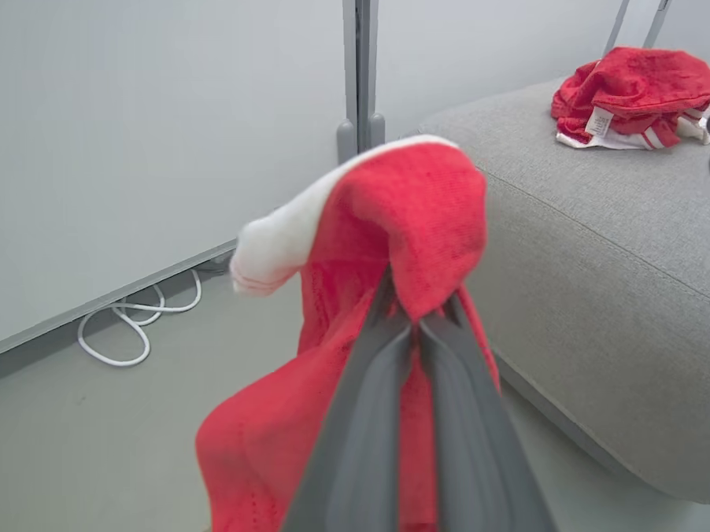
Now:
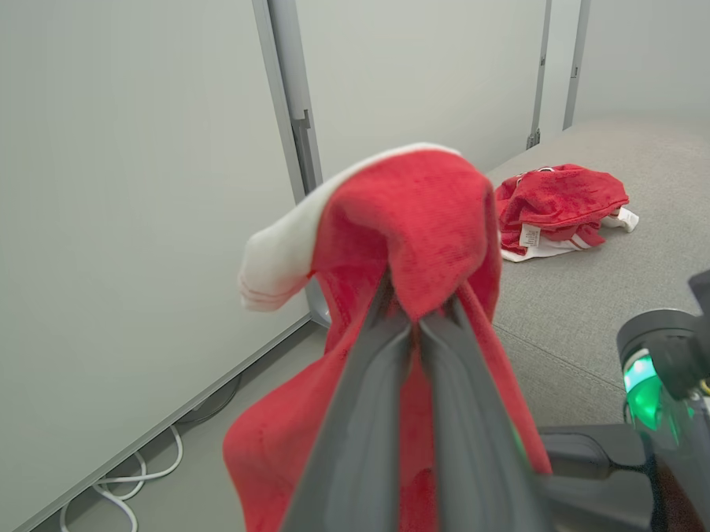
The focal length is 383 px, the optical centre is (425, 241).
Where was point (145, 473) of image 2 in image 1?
[163, 305]
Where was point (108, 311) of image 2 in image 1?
[145, 130]
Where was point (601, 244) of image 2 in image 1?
[675, 146]
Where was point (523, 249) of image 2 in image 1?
[587, 137]
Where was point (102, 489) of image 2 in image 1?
[121, 311]
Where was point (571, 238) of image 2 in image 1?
[644, 132]
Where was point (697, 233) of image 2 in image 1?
out of view
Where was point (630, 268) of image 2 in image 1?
[702, 174]
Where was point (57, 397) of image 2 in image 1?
[88, 205]
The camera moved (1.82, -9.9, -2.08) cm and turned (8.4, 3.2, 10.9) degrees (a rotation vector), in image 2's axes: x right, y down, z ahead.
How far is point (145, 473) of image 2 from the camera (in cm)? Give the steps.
Match in image 1: (163, 305)
Lens distortion: too large to triangulate
Depth by eye ≈ 62.8 cm
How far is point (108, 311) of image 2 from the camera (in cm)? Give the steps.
Match in image 1: (145, 130)
Lens distortion: too large to triangulate
Depth by eye ≈ 52.3 cm
